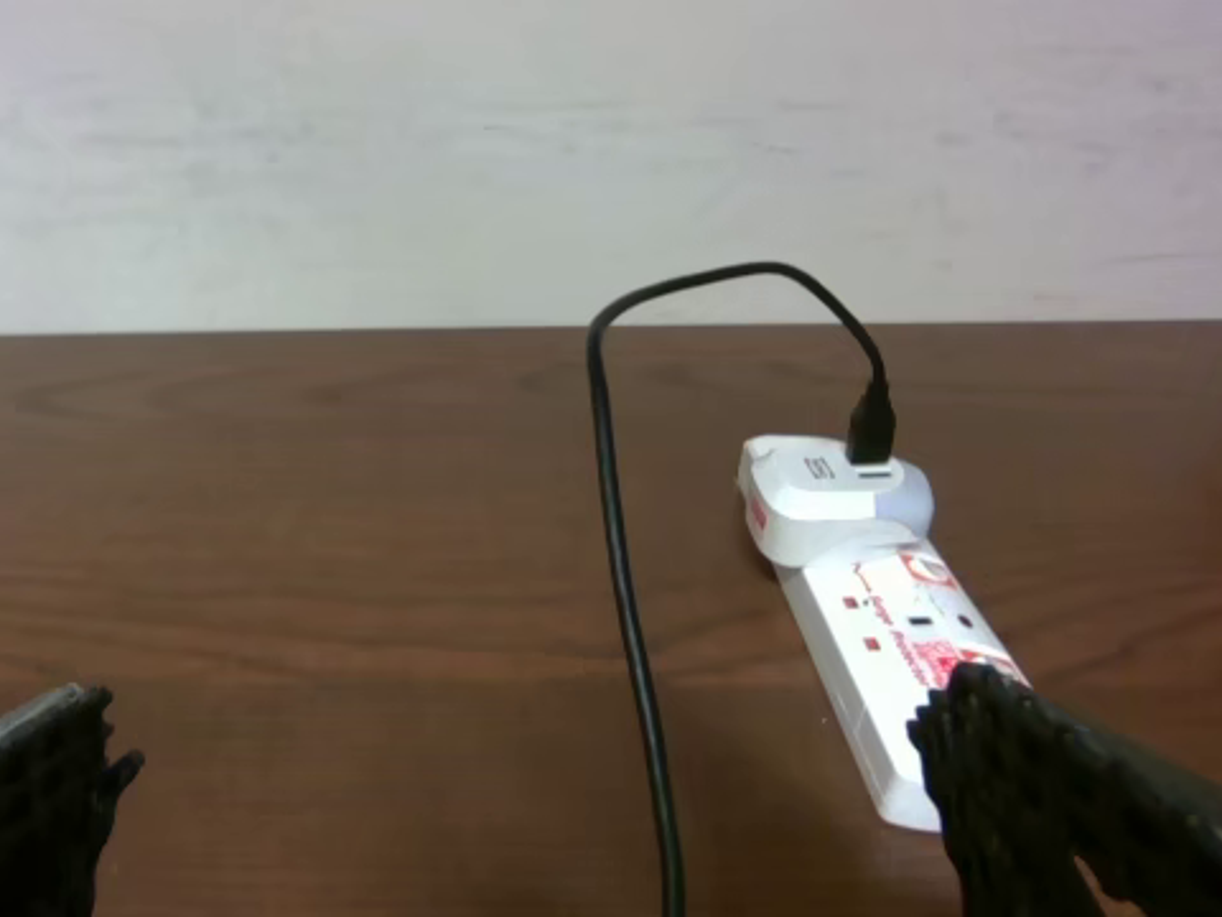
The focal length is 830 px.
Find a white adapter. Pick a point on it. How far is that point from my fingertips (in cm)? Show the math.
Where the fingertips would meet: at (494, 757), depth ≈ 9.5 cm
White adapter: at (892, 625), depth ≈ 30.3 cm
Forward = object depth - fingertip depth = 30.3 - 9.5 = 20.8 cm
Right of the fingertips ≈ 14.6 cm
Down from the fingertips ≈ 2.8 cm
Total distance = sqrt(forward^2 + right^2 + down^2) = sqrt(20.8^2 + 14.6^2 + 2.8^2) = 25.6 cm
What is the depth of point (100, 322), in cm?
62.4
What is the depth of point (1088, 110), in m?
0.532
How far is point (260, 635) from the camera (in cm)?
34.6
